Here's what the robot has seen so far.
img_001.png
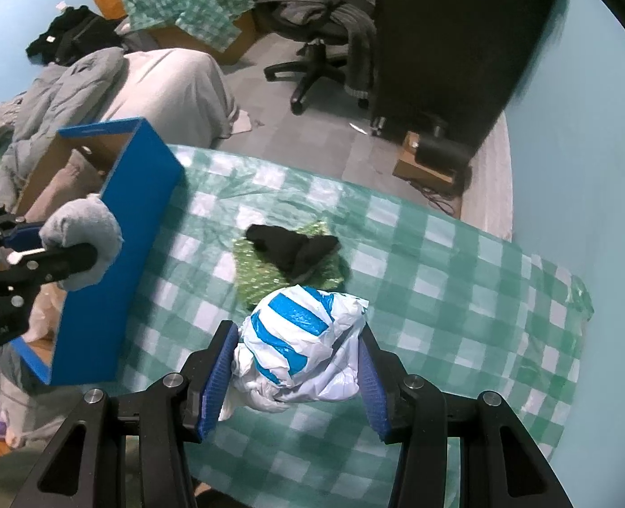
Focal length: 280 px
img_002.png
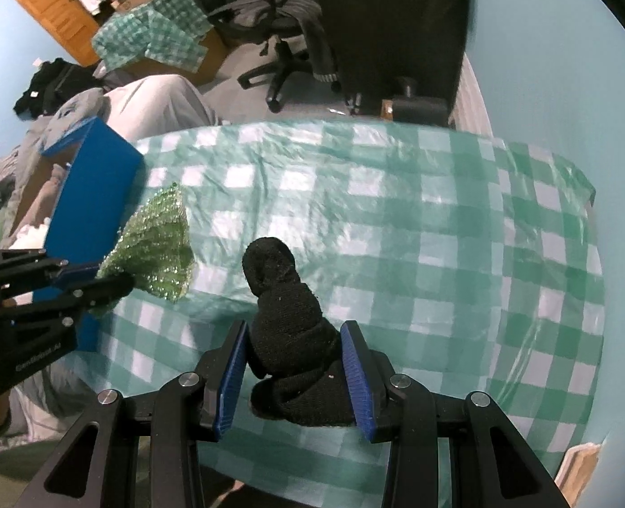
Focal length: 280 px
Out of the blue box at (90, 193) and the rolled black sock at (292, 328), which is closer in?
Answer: the rolled black sock
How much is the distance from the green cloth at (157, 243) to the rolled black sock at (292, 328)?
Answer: 10.8 centimetres
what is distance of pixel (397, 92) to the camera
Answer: 91.0 centimetres
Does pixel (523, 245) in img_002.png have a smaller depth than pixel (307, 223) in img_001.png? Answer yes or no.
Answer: yes
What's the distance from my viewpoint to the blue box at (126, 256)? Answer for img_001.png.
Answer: 25.2 centimetres
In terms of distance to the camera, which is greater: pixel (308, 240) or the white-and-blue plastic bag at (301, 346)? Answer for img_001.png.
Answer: pixel (308, 240)
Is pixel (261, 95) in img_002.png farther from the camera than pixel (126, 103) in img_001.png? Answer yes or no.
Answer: yes
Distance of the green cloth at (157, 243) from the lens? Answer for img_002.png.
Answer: 15.3 centimetres
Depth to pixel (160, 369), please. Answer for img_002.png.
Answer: 23.3 centimetres
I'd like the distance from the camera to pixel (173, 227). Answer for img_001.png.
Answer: 29.9 centimetres
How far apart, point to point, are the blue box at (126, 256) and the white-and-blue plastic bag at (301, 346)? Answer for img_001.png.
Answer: 25.7 centimetres
